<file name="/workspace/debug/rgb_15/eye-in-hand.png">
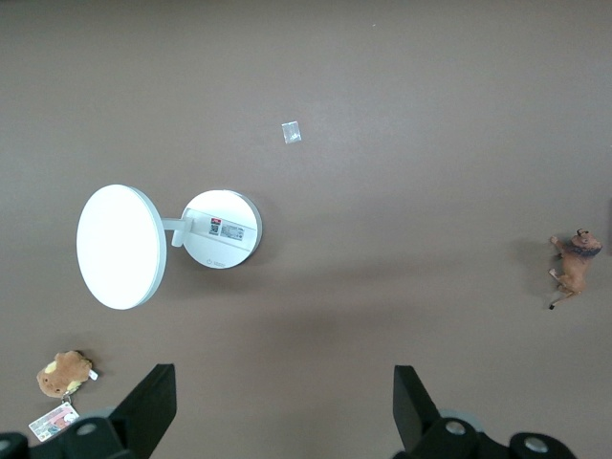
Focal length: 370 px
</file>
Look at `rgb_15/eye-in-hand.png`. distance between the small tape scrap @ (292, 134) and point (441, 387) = 46.1 cm
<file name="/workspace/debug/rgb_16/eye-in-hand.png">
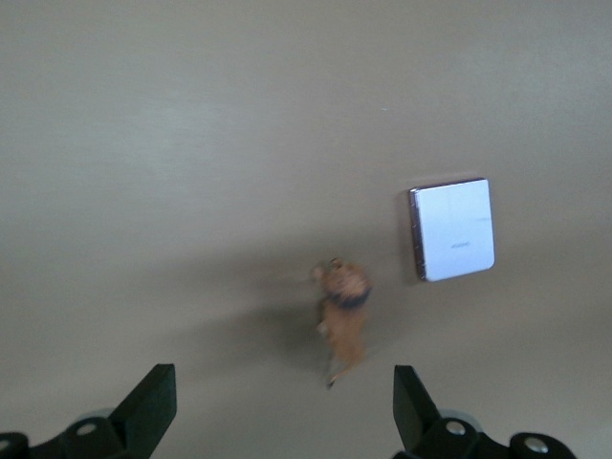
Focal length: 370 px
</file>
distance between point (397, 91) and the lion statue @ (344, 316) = 19.8 cm
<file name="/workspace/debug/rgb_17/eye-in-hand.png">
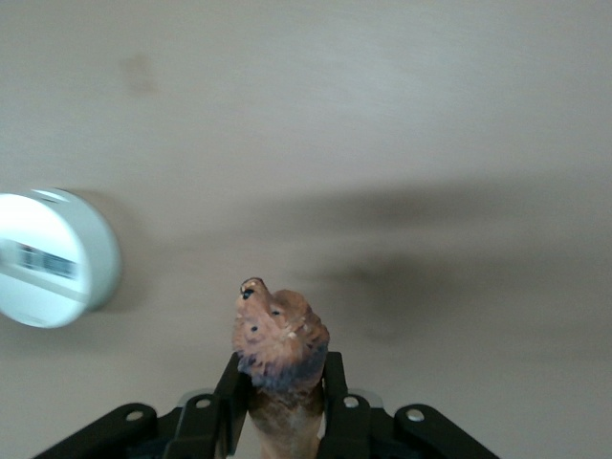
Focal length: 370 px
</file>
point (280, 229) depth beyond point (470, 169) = 3.8 cm
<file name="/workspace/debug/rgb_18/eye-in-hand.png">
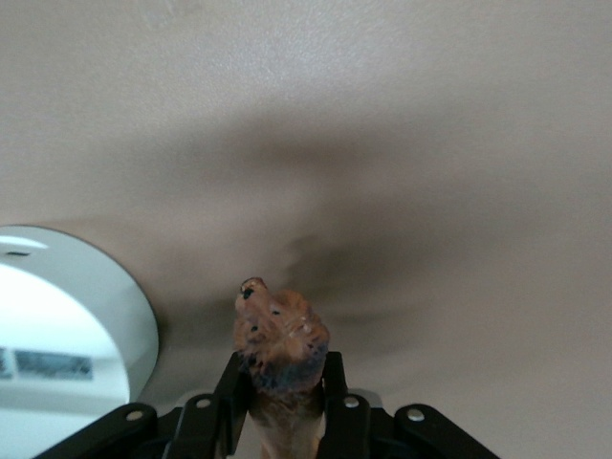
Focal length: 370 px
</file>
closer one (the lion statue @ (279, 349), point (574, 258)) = The lion statue @ (279, 349)
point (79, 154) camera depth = 16.4 cm
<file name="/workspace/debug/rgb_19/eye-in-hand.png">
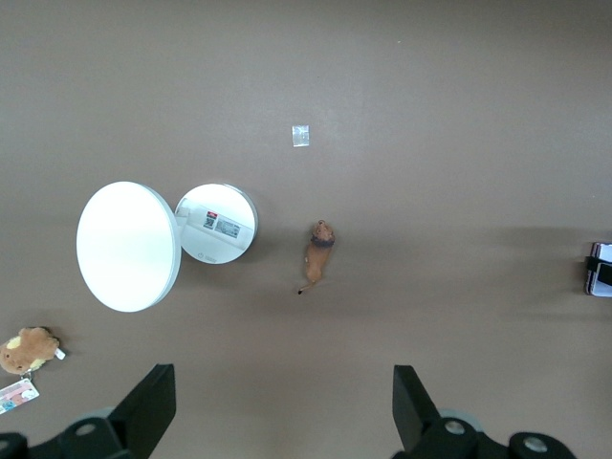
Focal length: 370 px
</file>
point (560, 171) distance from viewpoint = 56.5 cm
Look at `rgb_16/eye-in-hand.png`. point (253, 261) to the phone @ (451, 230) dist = 17.8 cm
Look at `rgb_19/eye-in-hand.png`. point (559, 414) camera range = 63.8 cm
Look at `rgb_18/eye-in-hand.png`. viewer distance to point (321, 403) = 14.3 cm
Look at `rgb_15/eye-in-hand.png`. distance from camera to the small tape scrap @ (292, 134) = 55.6 cm
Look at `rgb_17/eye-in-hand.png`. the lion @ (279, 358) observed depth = 13.4 cm
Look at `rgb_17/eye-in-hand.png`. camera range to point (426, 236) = 27.2 cm
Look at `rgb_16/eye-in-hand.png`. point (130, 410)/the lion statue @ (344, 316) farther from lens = The lion statue @ (344, 316)
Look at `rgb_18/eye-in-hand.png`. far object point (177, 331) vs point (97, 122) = Point (177, 331)
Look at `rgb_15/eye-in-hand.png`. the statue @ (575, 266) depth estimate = 52.2 cm
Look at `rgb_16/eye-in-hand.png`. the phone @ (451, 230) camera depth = 33.2 cm
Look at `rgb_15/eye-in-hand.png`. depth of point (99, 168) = 58.2 cm
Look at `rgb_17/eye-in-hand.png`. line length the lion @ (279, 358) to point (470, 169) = 19.4 cm
